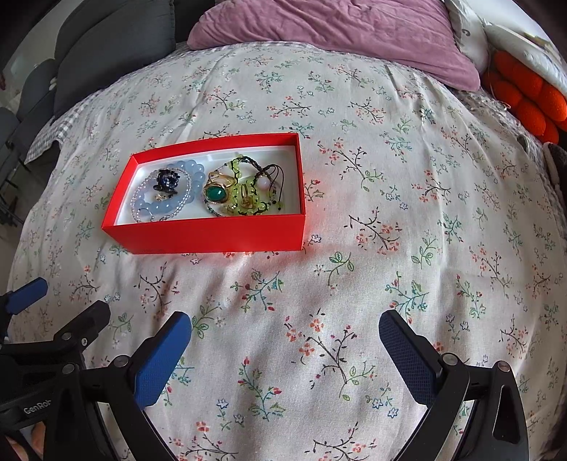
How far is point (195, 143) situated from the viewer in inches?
7.68

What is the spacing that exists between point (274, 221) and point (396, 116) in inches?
10.55

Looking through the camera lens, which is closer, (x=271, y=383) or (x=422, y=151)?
(x=271, y=383)

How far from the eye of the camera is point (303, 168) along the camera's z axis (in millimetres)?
241

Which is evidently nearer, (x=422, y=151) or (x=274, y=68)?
(x=422, y=151)

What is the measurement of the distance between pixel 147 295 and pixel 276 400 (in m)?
0.147

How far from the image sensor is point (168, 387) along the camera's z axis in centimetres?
13.6

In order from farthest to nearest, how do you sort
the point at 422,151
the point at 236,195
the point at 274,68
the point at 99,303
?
the point at 274,68, the point at 422,151, the point at 236,195, the point at 99,303

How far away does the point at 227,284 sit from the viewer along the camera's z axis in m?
0.182

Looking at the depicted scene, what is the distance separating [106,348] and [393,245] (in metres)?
0.298

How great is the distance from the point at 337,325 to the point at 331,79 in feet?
1.135

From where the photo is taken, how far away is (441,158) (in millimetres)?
241

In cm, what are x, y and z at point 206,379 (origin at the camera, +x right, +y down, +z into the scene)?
(-6.3, 11.9, 14.5)

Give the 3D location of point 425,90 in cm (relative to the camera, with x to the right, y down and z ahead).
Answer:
(25.3, -26.2, 28.9)

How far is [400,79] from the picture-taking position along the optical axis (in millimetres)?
302

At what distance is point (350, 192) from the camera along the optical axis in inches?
8.78

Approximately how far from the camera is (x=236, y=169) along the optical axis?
0.620 ft

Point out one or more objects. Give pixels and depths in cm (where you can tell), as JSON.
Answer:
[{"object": "purple pillow", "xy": [339, 28]}, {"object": "yellow-green bead bracelet", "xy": [249, 206]}, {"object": "green-stone gold ring", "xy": [217, 194]}, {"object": "light blue bead bracelet", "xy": [168, 206]}, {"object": "floral bedspread", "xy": [412, 217], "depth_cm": 20.5}, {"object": "red box", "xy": [208, 234], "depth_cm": 17.0}]
